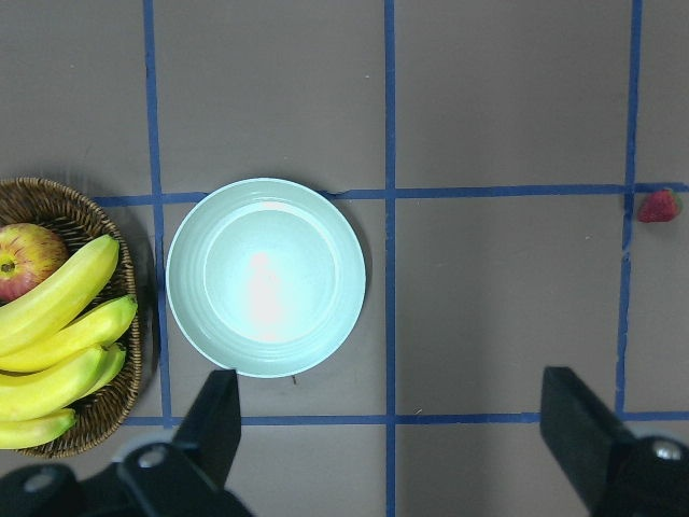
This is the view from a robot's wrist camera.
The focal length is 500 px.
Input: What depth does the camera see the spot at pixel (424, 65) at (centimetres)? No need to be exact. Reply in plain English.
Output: The distance between the lens and the spot at pixel (424, 65) is 50 centimetres.
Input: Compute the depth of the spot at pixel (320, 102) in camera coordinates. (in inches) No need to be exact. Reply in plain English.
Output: The camera sees the spot at pixel (320, 102) at a depth of 20 inches.
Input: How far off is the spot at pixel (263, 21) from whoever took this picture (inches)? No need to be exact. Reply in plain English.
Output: Seen from the camera, the spot at pixel (263, 21) lies at a depth of 19 inches.
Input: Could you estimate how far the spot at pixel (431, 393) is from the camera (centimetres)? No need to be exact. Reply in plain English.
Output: Looking through the camera, the spot at pixel (431, 393) is about 53 centimetres away.
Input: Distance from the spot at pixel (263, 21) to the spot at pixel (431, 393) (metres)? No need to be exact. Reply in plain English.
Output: As the crow flies, the spot at pixel (431, 393) to the spot at pixel (263, 21) is 0.41 metres.
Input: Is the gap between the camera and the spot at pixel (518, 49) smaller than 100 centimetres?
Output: Yes
